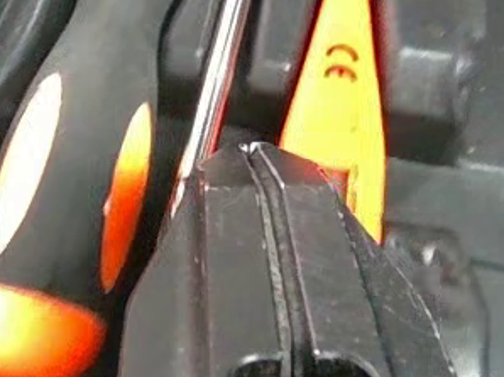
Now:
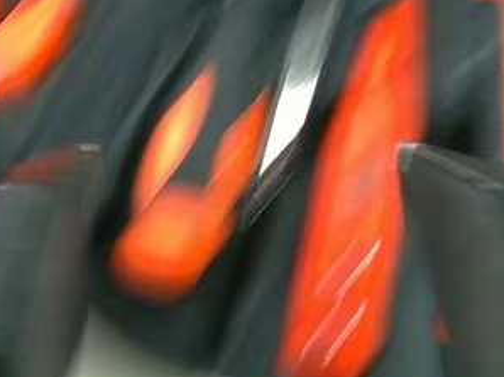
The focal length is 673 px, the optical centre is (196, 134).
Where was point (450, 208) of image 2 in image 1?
on the gripper
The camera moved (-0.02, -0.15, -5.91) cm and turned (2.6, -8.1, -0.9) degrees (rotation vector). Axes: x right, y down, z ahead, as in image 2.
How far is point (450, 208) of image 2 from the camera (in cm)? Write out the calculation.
In image 1: it moves with the camera, so can't triangulate
Depth ≈ 8.8 cm
